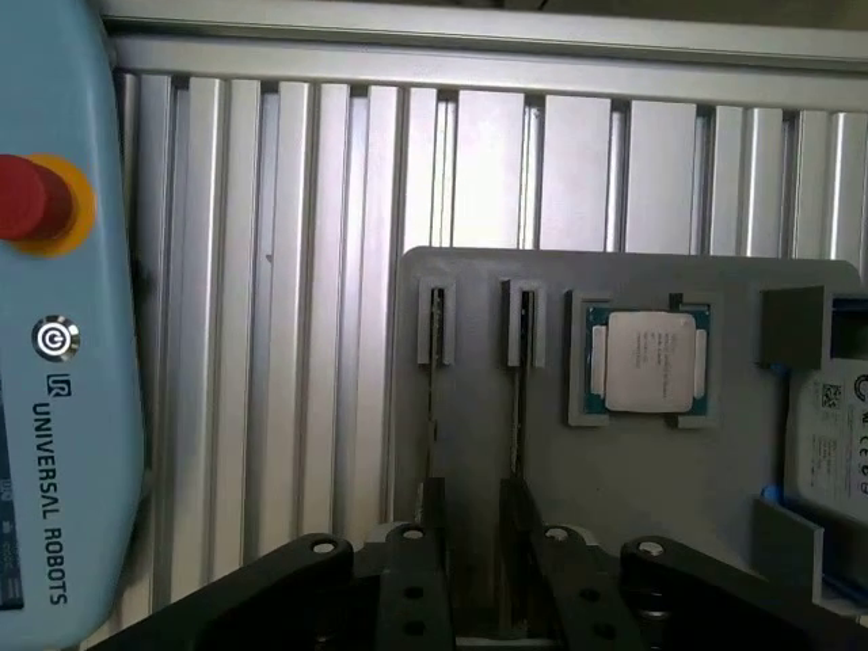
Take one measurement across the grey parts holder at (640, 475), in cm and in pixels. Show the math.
Actual size ≈ 17.4 cm
Edges: (392, 426), (779, 437)
Size in pixels = √((779 - 392)² + (437 - 426)²) = 387 px
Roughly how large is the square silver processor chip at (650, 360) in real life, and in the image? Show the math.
Actual size ≈ 4.1 cm
Edges: (648, 411), (652, 312)
Size in pixels = √((652 - 648)² + (411 - 312)²) = 99 px
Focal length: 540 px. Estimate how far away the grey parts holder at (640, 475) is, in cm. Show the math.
Distance = focal length × actual size / size in pixels = 540 × 17.4 / 387 = 24.3 cm
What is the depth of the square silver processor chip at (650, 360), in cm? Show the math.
Distance = focal length × actual size / size in pixels = 540 × 4.1 / 99 = 22.4 cm
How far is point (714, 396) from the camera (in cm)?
22.6
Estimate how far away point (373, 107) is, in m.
0.241
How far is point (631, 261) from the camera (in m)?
0.236
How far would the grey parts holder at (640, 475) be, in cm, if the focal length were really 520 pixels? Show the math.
Distance = focal length × actual size / size in pixels = 520 × 17.4 / 387 = 23.4 cm
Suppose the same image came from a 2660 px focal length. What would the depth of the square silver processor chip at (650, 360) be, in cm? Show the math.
Distance = focal length × actual size / size in pixels = 2660 × 4.1 / 99 = 110.2 cm
